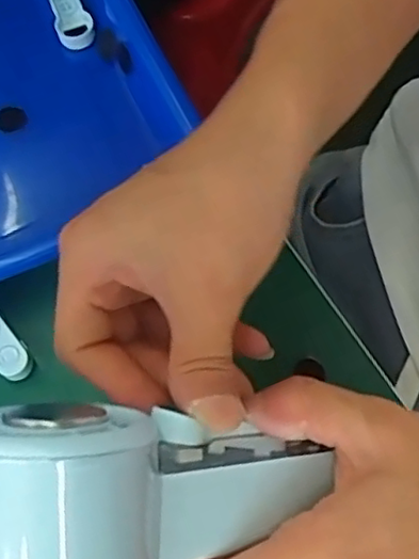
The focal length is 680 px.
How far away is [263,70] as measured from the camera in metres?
0.239

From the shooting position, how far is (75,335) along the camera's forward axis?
22.4 centimetres

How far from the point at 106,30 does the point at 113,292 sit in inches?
7.33

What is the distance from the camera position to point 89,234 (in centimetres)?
22.0

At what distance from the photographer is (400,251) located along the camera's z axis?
0.376 m

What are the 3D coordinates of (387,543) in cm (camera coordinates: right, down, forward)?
(5.3, 7.9, 20.5)

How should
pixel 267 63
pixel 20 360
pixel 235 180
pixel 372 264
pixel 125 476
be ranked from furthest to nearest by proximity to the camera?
pixel 372 264, pixel 20 360, pixel 267 63, pixel 235 180, pixel 125 476

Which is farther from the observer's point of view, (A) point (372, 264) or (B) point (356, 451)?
(A) point (372, 264)

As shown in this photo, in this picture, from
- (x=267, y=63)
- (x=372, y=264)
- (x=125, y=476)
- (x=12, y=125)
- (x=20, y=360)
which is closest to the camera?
(x=125, y=476)

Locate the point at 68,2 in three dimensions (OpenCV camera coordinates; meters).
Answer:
(-0.075, -0.147, 0.360)

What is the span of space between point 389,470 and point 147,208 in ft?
0.369

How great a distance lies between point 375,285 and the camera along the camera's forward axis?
0.388 m

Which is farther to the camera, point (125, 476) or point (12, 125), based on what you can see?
point (12, 125)

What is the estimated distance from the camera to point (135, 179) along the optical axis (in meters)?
0.232

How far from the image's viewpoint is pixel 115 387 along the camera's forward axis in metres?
0.226

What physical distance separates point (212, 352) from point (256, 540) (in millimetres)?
61

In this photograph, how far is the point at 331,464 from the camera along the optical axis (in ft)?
0.766

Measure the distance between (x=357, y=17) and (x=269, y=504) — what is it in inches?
7.46

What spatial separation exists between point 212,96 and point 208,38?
0.071 metres

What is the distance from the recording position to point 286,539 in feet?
0.691

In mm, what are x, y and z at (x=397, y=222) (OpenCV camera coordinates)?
(106, -32, 381)

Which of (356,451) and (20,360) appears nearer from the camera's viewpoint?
(356,451)

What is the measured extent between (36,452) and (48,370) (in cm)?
13.2
